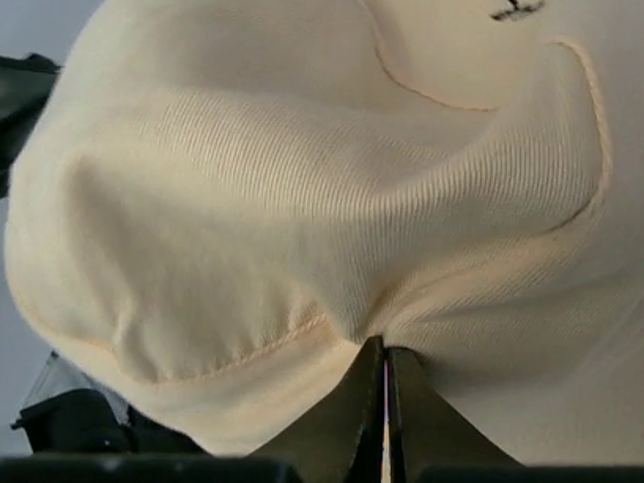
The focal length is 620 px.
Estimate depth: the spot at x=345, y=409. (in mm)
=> Somewhere near 97 mm.
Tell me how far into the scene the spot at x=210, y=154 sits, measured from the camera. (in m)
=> The camera is 0.129 m from the spot at x=210, y=154.
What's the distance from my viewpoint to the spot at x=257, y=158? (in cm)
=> Somewhere near 12.6 cm.
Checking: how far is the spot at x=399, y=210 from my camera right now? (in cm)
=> It's about 11.9 cm away.
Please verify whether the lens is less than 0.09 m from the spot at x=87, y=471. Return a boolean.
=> True
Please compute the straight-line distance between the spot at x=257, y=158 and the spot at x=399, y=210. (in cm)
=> They're about 3.0 cm apart.
